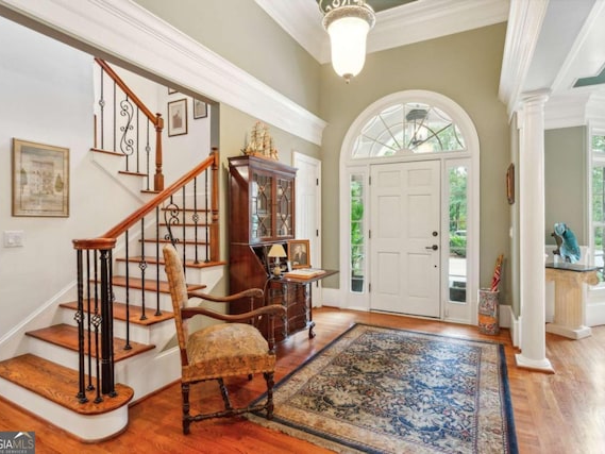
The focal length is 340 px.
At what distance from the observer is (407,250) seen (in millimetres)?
4802

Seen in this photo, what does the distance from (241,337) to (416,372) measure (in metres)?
1.62

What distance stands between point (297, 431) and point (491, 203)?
3.66 meters

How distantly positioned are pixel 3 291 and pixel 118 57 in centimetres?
215

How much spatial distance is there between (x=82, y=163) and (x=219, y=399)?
2.66m

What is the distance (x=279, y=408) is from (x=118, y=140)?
4102 mm

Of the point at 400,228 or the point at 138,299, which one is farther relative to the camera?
the point at 400,228

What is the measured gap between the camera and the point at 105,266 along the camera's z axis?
2169 mm

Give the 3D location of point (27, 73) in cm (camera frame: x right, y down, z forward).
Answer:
(-243, -136, 303)

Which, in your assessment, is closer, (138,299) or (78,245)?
(78,245)

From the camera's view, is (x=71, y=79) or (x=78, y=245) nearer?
(x=78, y=245)

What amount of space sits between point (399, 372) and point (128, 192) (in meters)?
3.43

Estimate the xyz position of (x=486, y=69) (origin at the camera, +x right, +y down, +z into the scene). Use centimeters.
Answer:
(236, -201, 429)

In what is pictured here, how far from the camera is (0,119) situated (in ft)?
9.31

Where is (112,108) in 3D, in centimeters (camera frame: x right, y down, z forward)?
(-256, -159, 458)

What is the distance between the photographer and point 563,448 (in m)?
1.96

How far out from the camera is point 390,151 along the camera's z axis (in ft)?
16.2

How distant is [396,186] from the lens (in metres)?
4.86

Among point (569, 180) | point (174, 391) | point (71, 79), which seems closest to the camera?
point (174, 391)

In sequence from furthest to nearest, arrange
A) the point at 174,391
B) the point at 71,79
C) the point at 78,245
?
the point at 71,79 → the point at 174,391 → the point at 78,245

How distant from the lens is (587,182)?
13.7 feet

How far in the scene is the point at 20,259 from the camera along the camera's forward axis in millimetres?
2975

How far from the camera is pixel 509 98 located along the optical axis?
153 inches
